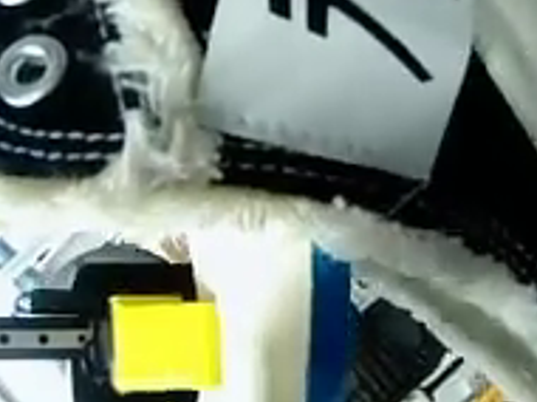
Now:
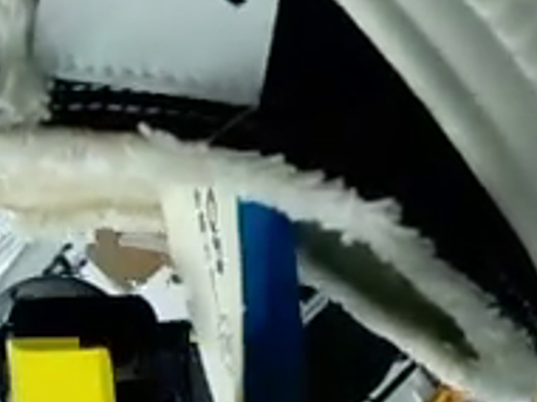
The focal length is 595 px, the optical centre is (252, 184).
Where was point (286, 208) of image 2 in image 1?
[443, 283]
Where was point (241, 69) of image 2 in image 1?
[419, 144]
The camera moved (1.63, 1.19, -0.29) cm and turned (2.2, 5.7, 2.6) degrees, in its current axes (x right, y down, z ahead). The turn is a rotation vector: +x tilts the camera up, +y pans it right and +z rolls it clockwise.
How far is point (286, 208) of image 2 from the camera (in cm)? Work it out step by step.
In image 1: (443, 283)
Lens distortion: too large to triangulate
Depth ~ 8.8 cm
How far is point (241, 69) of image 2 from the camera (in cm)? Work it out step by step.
In image 1: (419, 144)
Lens distortion: small
Corrected for the turn = (419, 144) rotated by (-2.2, -5.7, -2.6) degrees = (355, 162)
Shift in x = 355 - 241 = 114 px
Pixels from centre = 355 - 252 = 103 px
Depth = (focal length * move right - pixels from centre * move ahead) / shift = (595 * 1.63 - 103 * (-0.29)) / 114 = (969.85 - (-29.87)) / 114 = 999.72 / 114 = 8.8 cm
